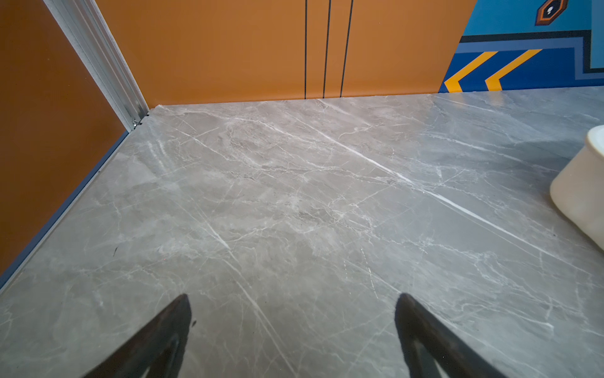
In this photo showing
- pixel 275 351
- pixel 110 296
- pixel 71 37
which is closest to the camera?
pixel 275 351

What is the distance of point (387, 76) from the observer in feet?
1.34

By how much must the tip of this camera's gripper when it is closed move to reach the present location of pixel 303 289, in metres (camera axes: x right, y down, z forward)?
(0.007, 0.029, 0.081)

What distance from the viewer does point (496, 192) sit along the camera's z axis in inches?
9.32

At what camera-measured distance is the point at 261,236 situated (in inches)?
8.23

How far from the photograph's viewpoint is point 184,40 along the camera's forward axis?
1.169ft

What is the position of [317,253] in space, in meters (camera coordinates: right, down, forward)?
(0.020, 0.058, 0.196)

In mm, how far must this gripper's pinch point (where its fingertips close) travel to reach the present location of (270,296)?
87

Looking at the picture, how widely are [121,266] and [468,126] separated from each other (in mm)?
472

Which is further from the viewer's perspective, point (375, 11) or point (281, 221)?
point (375, 11)

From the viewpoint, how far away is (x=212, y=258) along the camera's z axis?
7.67 inches

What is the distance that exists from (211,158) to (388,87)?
36.1cm

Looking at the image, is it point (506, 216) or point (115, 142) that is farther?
point (115, 142)

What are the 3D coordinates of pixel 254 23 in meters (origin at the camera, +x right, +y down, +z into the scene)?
(-0.067, -0.248, 0.346)

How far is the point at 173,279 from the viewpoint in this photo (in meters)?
0.18

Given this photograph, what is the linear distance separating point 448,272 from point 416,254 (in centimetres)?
2.6

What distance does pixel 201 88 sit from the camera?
409 mm

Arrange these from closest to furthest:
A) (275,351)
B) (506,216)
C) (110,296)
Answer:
(275,351) < (110,296) < (506,216)

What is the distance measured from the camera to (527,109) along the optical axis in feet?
1.17

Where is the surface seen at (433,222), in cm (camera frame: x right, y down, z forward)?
(14.0, 3.5, 21.4)

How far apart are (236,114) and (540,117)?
1.626ft

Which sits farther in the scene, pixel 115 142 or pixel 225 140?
pixel 115 142

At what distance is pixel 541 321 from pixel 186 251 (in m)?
0.29

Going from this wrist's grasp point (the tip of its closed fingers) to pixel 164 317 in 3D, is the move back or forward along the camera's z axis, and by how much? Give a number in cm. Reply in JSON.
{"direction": "back", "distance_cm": 1.8}

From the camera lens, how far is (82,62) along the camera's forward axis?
33.3 cm

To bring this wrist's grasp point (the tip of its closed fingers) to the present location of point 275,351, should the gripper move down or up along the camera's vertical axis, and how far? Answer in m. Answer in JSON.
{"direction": "down", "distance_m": 0.058}

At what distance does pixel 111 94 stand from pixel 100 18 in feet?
0.35
